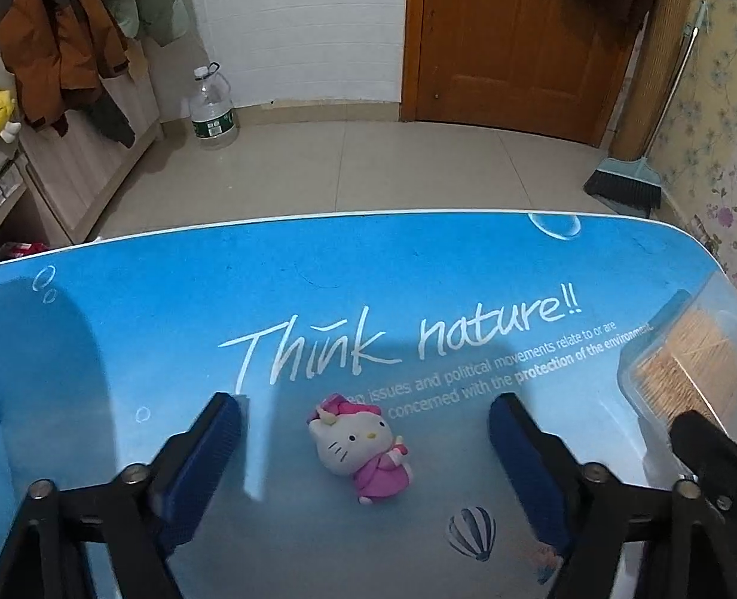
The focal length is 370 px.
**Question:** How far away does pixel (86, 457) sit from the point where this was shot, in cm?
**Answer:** 10.3cm

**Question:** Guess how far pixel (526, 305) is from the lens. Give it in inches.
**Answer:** 5.9in

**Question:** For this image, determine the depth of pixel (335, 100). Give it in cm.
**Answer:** 126.9cm

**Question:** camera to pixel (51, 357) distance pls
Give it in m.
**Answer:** 0.129m

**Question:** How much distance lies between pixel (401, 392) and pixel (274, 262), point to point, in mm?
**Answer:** 82mm

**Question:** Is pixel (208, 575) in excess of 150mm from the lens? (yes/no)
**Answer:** No

